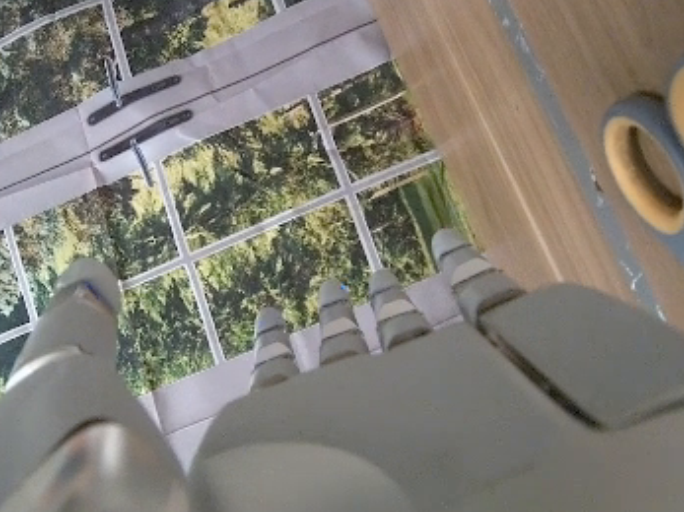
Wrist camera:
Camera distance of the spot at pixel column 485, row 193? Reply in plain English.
The spot at pixel column 485, row 193 is at a depth of 41.9 cm.
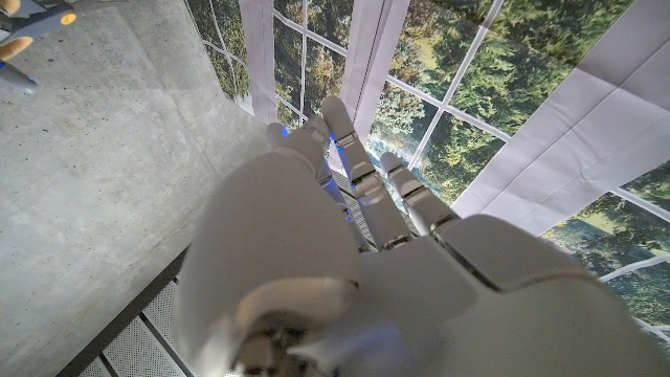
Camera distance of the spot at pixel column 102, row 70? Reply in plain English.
The spot at pixel column 102, row 70 is at a depth of 73.7 cm.
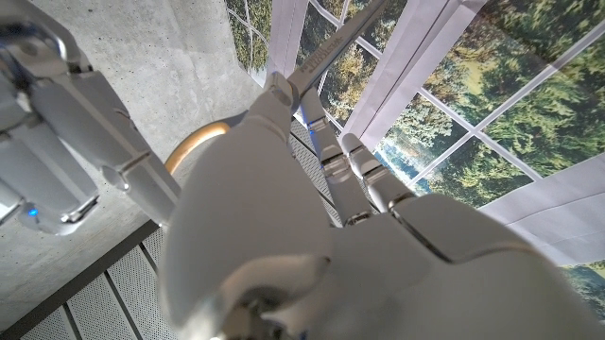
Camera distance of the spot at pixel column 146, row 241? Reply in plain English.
The spot at pixel column 146, row 241 is at a depth of 127.6 cm.
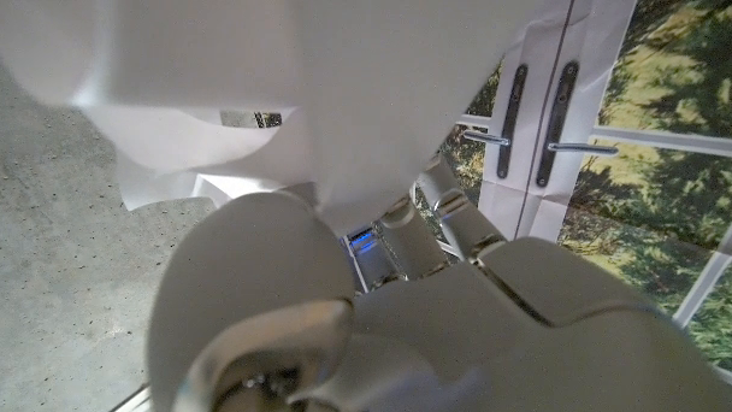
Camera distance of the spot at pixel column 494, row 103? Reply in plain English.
The spot at pixel column 494, row 103 is at a depth of 34.4 cm.
